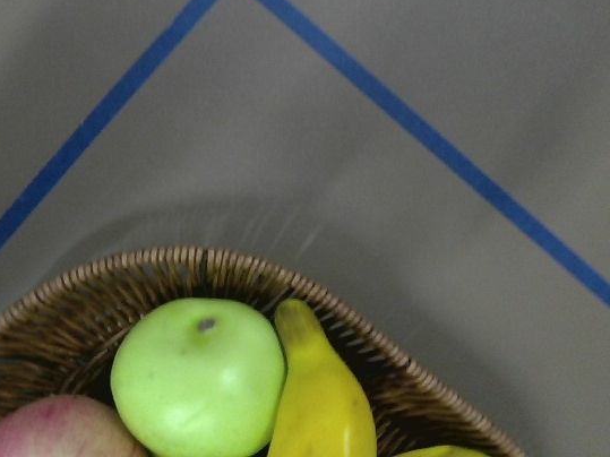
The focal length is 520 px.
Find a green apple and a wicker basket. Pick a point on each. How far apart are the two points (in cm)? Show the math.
Green apple: pixel (198, 372), depth ~ 20.2 cm
Wicker basket: pixel (52, 344), depth ~ 24.9 cm
Gap across the image ~ 7.4 cm
Depth gap = 24.9 - 20.2 = 4.7 cm
Distance = sqrt(gap across the image**2 + depth gap**2) = sqrt(7.4**2 + 4.7**2) = 8.8 cm
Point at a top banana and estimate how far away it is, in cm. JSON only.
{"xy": [324, 420], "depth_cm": 18.9}
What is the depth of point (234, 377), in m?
0.205
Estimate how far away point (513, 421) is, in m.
0.282
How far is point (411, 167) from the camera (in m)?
0.268
